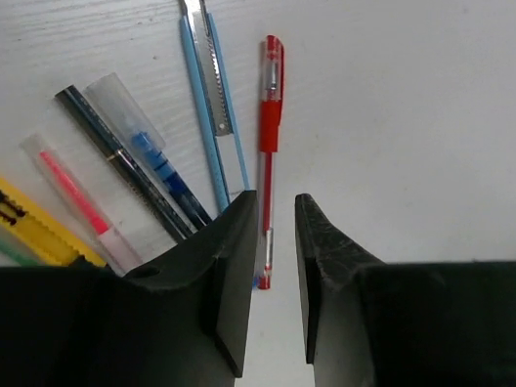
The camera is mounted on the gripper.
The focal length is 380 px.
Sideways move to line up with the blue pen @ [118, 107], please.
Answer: 7.5 centimeters to the left
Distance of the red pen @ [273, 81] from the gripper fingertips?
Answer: 9.2 centimeters
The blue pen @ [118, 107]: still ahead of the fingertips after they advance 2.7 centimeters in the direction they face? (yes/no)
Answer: yes
